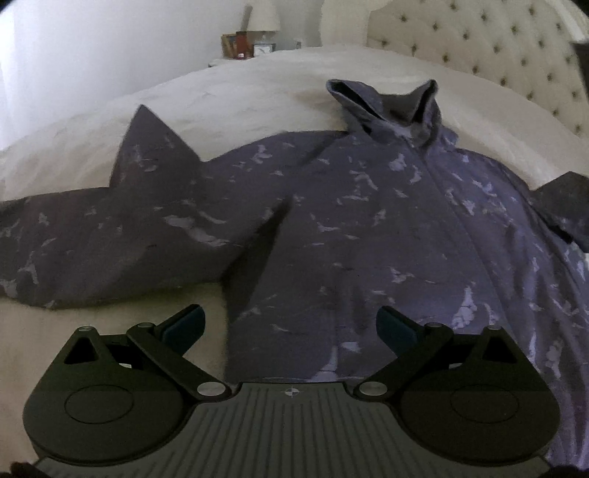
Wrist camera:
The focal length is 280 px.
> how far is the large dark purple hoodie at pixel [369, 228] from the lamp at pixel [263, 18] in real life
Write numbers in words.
one hundred sixty-two centimetres
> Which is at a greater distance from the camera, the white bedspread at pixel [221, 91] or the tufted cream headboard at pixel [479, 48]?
the tufted cream headboard
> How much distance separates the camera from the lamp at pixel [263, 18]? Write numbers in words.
one hundred fifteen centimetres
